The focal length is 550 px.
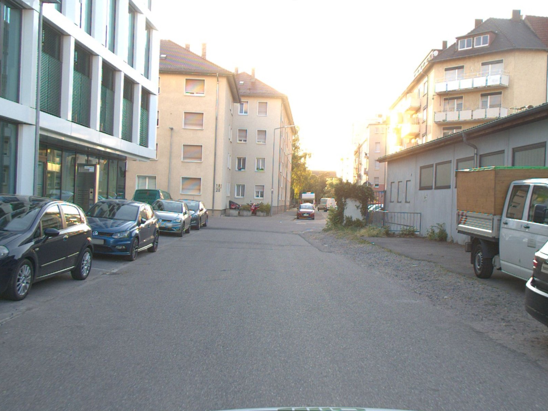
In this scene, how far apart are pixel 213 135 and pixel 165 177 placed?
5479 millimetres

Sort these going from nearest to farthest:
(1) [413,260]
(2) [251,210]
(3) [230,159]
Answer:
1. (1) [413,260]
2. (2) [251,210]
3. (3) [230,159]

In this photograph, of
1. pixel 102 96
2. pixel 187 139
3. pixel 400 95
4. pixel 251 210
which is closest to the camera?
pixel 102 96

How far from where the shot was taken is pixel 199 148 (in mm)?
49221

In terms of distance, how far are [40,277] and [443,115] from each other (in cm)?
4926

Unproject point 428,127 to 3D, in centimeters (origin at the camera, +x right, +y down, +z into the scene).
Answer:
(1616, -782, 5742)

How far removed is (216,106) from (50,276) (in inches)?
1604

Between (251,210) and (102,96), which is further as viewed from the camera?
(251,210)

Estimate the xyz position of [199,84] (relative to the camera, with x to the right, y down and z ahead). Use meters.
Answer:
(-6.62, -10.25, 49.19)

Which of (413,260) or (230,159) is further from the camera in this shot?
(230,159)

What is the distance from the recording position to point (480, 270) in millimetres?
11319

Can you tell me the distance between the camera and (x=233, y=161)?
65787 millimetres

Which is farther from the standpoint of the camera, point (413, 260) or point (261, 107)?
point (261, 107)

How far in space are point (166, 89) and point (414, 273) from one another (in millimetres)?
40141

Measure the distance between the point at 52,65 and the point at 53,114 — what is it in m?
1.61

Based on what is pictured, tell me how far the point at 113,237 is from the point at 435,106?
155ft

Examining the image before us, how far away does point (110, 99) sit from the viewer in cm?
2500

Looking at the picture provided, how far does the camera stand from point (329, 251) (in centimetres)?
1871

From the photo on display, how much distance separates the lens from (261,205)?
54.4 metres

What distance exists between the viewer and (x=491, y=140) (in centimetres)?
1768

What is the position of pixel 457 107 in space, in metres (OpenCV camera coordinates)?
(19.12, -9.74, 56.93)

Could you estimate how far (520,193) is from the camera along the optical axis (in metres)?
9.99

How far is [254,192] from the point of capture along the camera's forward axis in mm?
65615
